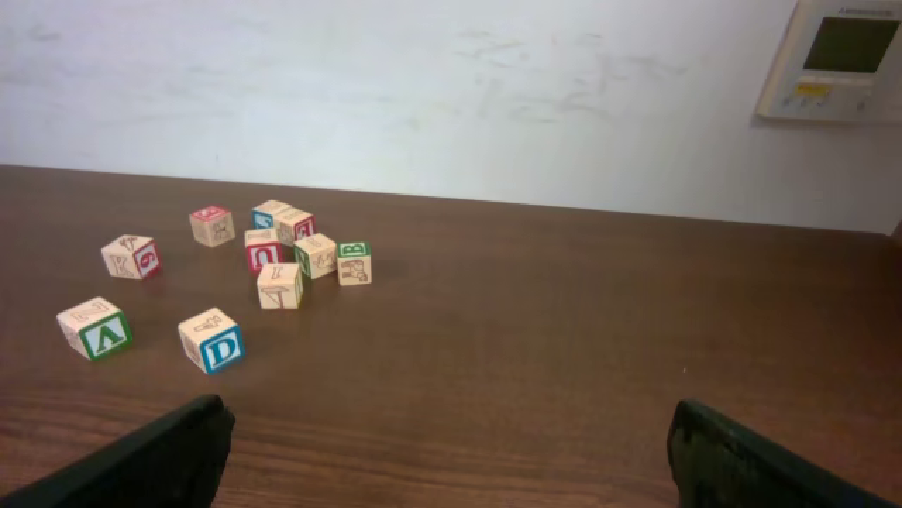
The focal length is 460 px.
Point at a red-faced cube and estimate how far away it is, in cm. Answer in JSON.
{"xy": [130, 254], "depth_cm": 40.5}
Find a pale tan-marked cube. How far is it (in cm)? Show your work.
Location: (279, 288)
Edge pixels: (279, 264), (279, 308)
Span in pixels = 308 - 264 = 44 px
True span: about 3.7 cm
Depth = focal length * true span / span in pixels = 460 * 3.7 / 44 = 38.7 cm
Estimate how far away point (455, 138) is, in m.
0.590
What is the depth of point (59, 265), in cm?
43.3
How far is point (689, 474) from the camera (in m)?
0.087
